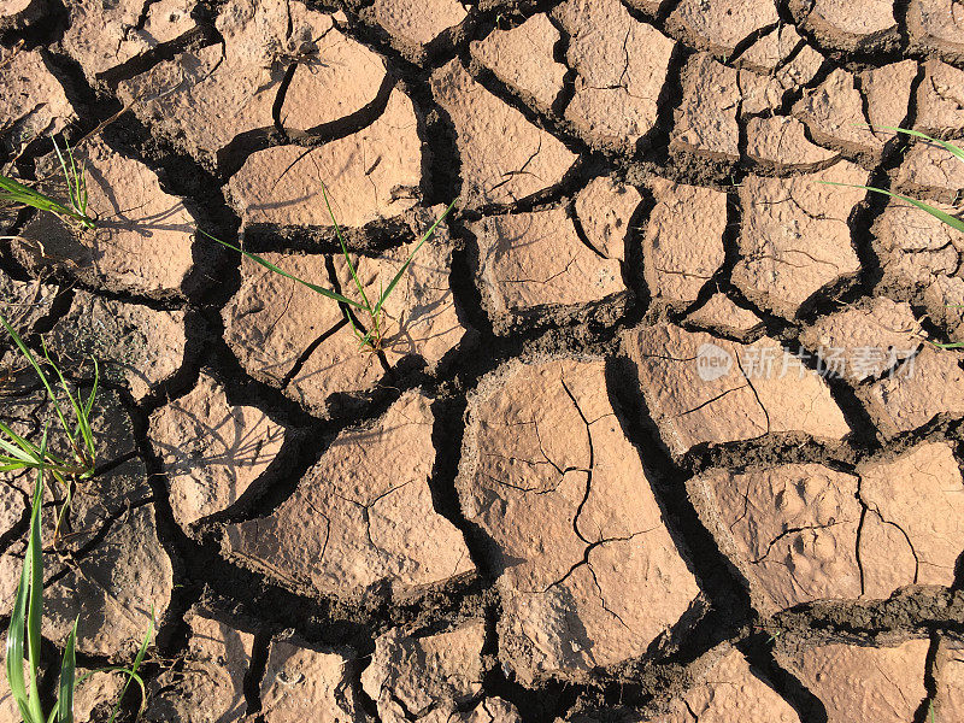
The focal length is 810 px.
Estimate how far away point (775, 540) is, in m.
0.511
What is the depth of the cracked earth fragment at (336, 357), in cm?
53.7
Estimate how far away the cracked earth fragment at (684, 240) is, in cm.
56.2
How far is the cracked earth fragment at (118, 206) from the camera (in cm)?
54.8
